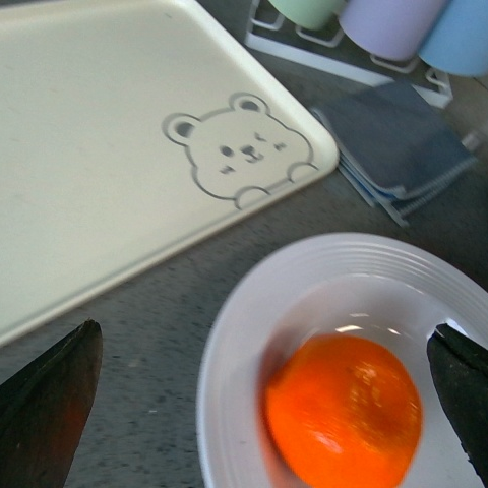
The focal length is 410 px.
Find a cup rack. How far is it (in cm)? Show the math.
Location: (323, 50)
Endpoints: (248, 18), (449, 82)
Apparent span = √((449 - 248)² + (82 - 18)²) = 211 px
True span ≈ 22.5 cm
Depth = focal length · true span / apparent span = 410 · 22.5 / 211 = 43.7 cm
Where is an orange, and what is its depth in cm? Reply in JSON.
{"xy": [342, 402], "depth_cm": 17.4}
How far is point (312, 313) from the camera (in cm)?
24.0
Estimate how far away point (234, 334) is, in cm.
20.8
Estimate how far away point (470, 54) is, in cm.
33.1
